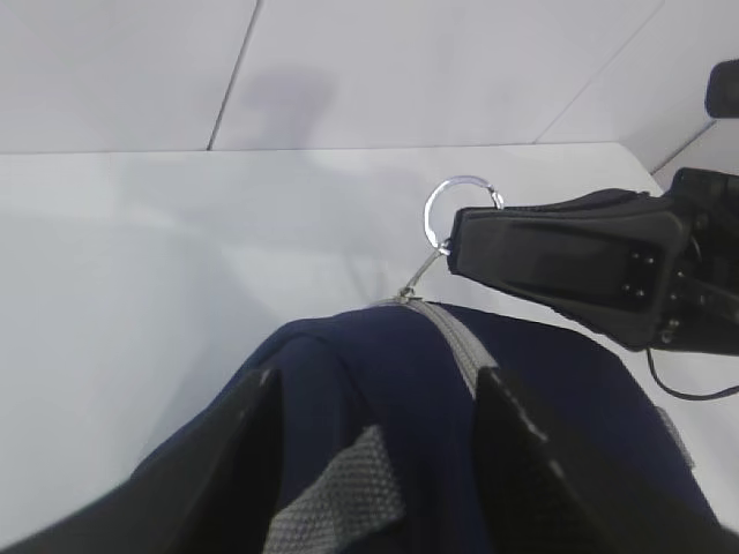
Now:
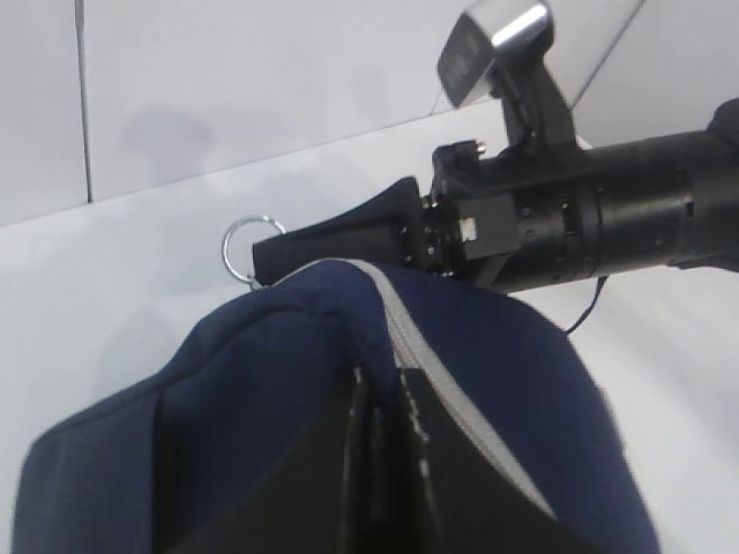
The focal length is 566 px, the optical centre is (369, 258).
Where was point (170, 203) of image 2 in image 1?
[278, 169]
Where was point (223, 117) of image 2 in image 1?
[357, 96]
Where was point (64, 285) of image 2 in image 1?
[167, 226]
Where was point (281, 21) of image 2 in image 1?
[448, 14]
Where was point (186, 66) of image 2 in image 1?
[346, 36]
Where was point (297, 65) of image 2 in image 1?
[443, 62]
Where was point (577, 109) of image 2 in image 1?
[669, 172]
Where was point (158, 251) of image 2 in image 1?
[261, 214]
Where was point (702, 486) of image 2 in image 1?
out of view
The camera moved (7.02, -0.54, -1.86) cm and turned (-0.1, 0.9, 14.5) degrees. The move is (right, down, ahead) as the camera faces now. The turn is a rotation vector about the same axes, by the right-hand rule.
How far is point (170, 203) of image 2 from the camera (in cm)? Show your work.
In image 1: (278, 169)
Lens distortion: small
Without the rotation = (278, 169) rotated by (0.1, -0.9, -14.5) degrees = (249, 195)
Shift in x = 249 - 170 = 79 px
Pixels from centre = 249 - 369 = -120 px
Depth = (focal length * move right - pixels from centre * move ahead) / shift = (566 * 7.02 - (-120) * (-1.86)) / 79 = (3973.32 - 223.2) / 79 = 3750.12 / 79 = 47.5 cm
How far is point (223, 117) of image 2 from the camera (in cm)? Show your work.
In image 1: (357, 96)
Lens distortion: small
Without the rotation = (357, 96) rotated by (0.1, -0.9, -14.5) degrees = (308, 104)
Shift in x = 308 - 223 = 85 px
Pixels from centre = 308 - 369 = -61 px
Depth = (focal length * move right - pixels from centre * move ahead) / shift = (566 * 7.02 - (-61) * (-1.86)) / 85 = (3973.32 - 113.46) / 85 = 3859.86 / 85 = 45.4 cm
